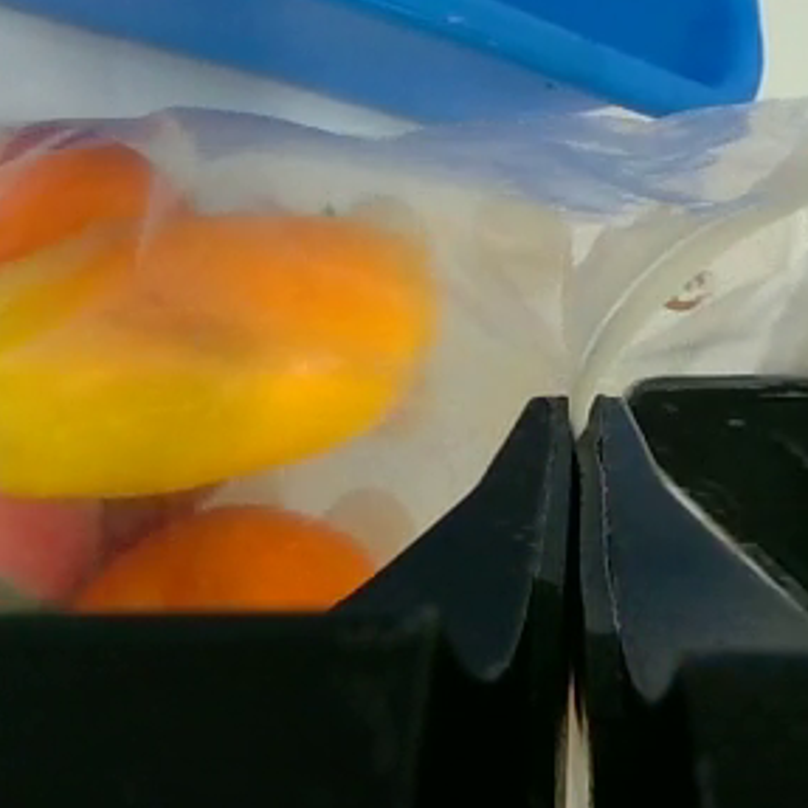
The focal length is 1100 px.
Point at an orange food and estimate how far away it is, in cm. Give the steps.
Position in the image: (237, 558)
Edges: (116, 559), (363, 556)
Span in pixels = sqrt((363 - 116)^2 + (559 - 556)^2) = 247 px
True span ≈ 5.8 cm
Depth = focal length * true span / span in pixels = 1100 * 5.8 / 247 = 25.8 cm
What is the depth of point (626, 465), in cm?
11.5
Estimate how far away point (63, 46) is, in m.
0.35
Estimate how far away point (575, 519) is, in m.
0.10
